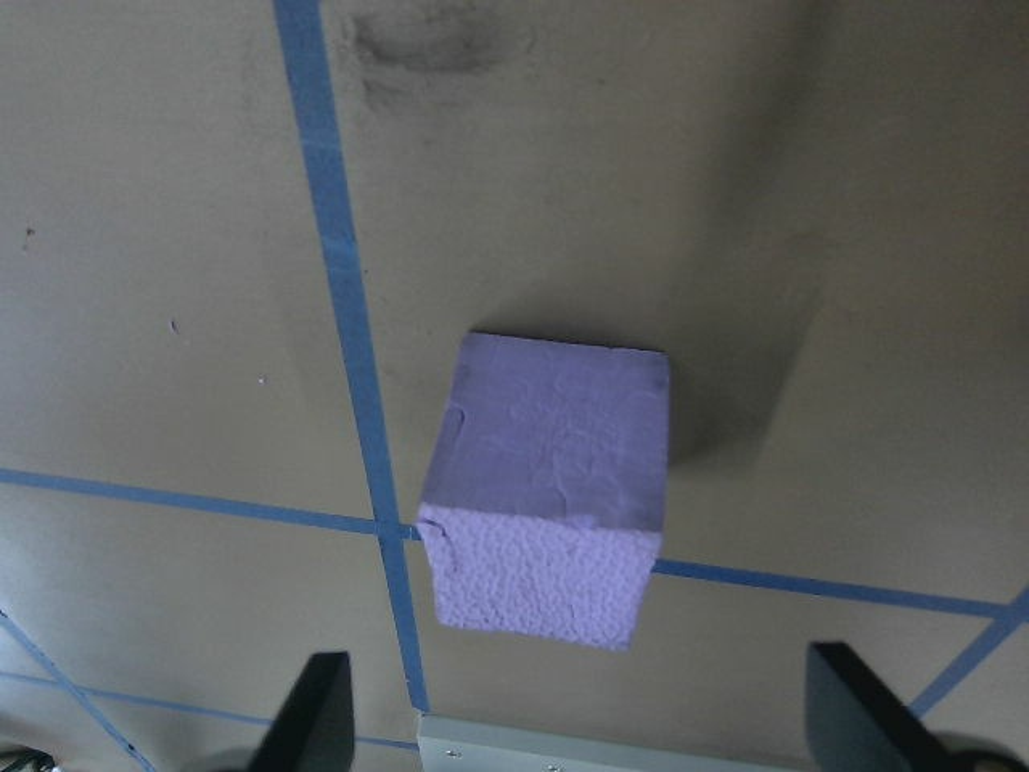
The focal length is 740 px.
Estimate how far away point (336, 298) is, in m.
0.21
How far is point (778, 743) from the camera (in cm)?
39.0
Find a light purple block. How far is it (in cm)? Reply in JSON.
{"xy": [541, 513], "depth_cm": 16.8}
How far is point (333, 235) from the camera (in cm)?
19.6
